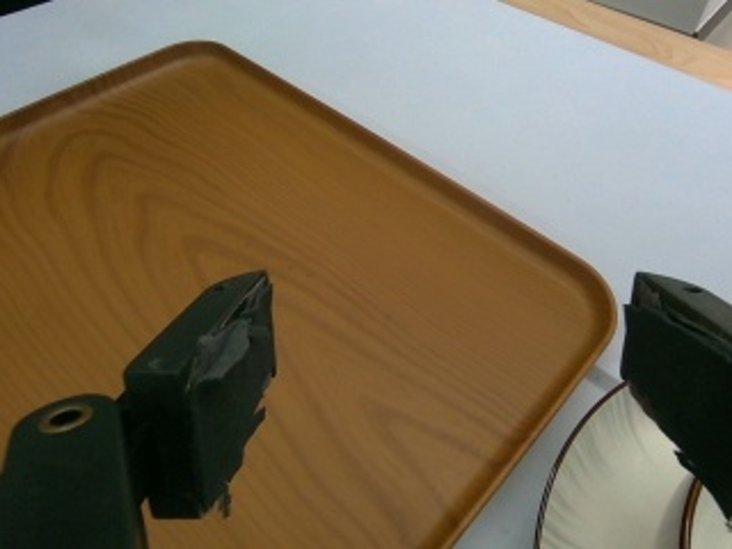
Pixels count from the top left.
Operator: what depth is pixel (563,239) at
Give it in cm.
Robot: 26.7 cm.
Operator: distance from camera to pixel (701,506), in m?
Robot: 0.175 m.
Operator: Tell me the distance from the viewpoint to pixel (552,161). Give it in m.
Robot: 0.305 m.
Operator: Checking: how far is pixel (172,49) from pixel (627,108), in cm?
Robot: 34.1 cm.
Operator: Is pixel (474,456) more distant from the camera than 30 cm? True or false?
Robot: False.
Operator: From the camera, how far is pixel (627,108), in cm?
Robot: 33.4 cm.
